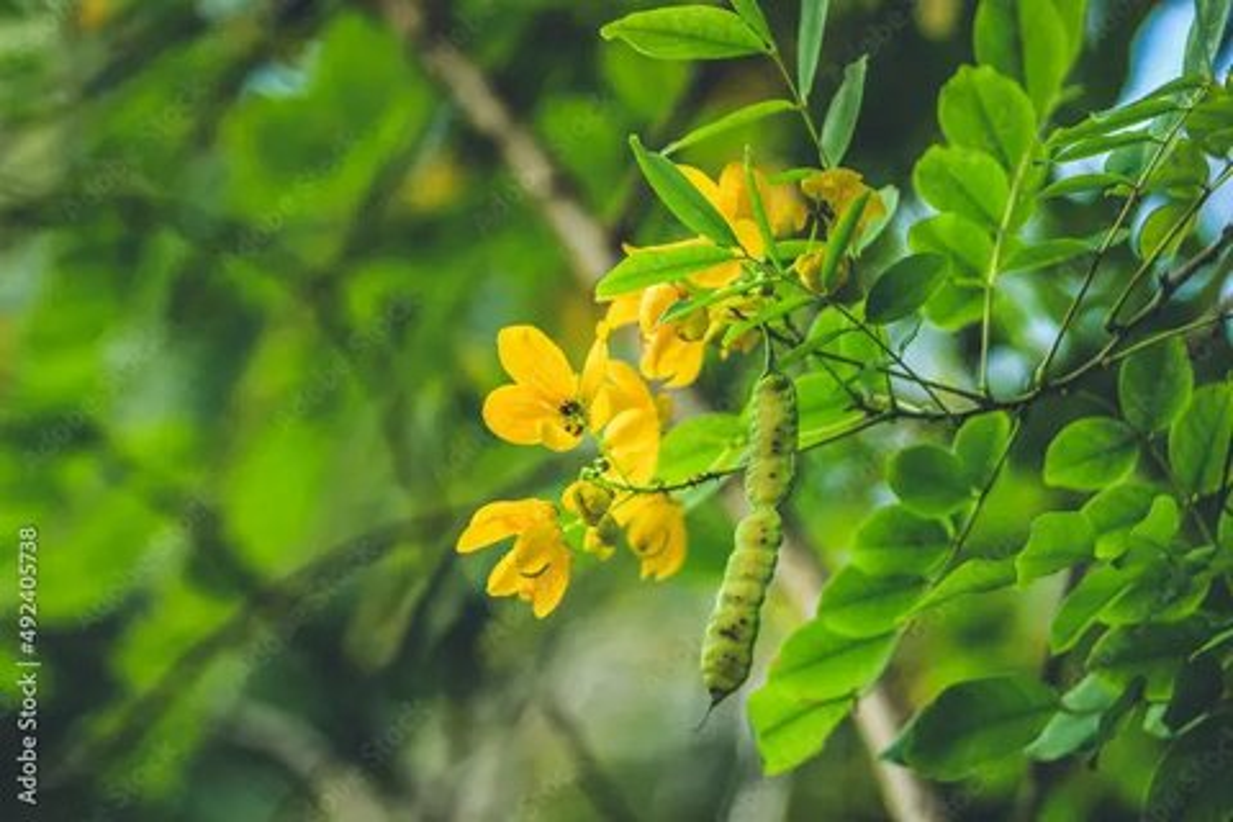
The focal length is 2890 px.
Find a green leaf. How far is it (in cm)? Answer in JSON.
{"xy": [974, 725], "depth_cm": 78.4}
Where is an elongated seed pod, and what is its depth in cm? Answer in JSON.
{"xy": [741, 602], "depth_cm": 66.6}
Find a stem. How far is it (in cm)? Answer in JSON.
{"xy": [1105, 247], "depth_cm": 73.5}
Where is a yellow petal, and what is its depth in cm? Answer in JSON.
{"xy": [502, 522], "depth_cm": 74.7}
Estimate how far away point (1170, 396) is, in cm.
78.7
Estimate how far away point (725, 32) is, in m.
0.763
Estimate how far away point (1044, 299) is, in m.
1.002
